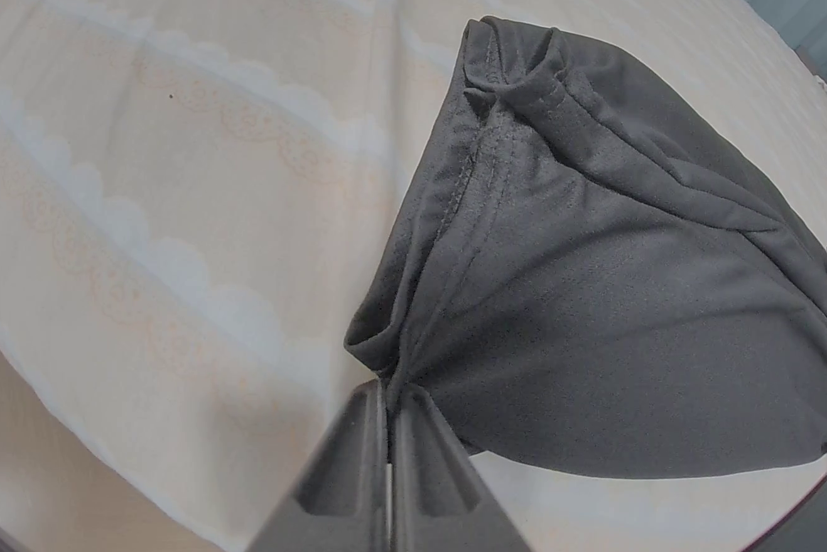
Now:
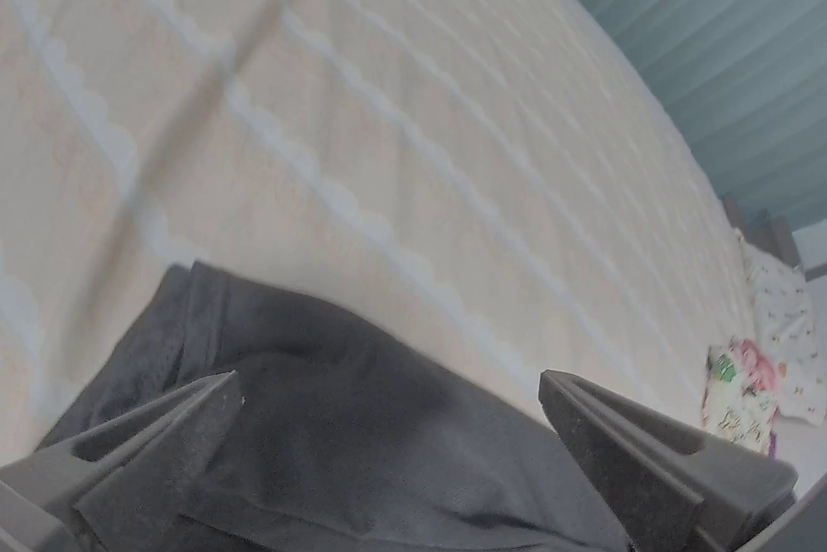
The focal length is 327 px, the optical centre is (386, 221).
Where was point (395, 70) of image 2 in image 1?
out of view
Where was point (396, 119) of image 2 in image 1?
out of view
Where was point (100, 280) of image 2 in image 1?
[382, 71]
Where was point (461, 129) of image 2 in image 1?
out of view
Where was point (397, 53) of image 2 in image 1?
out of view
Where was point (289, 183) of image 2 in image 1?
[487, 7]
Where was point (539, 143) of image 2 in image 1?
out of view
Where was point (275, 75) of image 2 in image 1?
out of view
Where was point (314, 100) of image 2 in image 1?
out of view
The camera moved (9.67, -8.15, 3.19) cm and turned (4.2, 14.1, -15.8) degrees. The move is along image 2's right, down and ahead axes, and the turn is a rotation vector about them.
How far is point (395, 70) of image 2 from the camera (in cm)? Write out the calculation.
Same point in image 1: out of view, so can't triangulate
Depth by eye ≈ 23.5 cm
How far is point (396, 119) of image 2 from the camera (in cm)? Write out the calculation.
Same point in image 1: out of view, so can't triangulate
Depth by eye ≈ 21.5 cm
